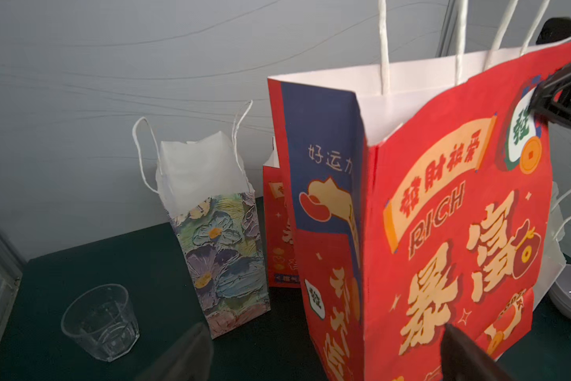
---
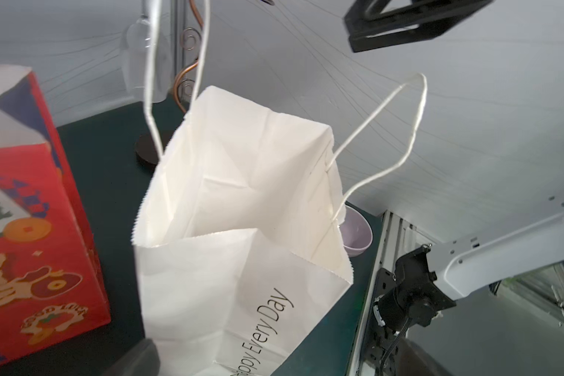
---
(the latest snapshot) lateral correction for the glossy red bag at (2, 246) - left
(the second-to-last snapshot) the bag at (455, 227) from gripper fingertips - 0.109 m
